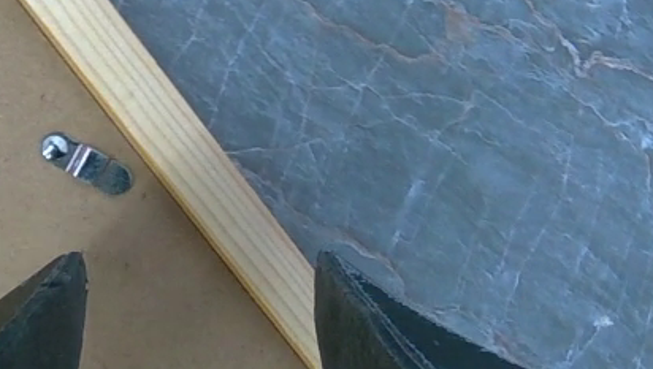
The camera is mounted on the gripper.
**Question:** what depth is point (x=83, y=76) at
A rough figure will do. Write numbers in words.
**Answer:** one hundred fifty millimetres

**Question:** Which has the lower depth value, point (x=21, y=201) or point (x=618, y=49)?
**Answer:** point (x=21, y=201)

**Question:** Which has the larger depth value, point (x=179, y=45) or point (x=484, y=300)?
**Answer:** point (x=484, y=300)

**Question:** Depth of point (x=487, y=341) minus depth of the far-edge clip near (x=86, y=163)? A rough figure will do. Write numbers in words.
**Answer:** sixty-one millimetres

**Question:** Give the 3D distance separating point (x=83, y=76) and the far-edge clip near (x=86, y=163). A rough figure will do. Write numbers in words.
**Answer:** twenty millimetres

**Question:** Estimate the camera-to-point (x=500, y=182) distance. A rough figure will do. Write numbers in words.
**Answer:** two hundred sixteen millimetres

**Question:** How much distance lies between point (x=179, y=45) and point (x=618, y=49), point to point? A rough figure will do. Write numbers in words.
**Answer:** one hundred forty-two millimetres

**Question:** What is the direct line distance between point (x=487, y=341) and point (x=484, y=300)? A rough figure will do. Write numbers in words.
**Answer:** thirteen millimetres

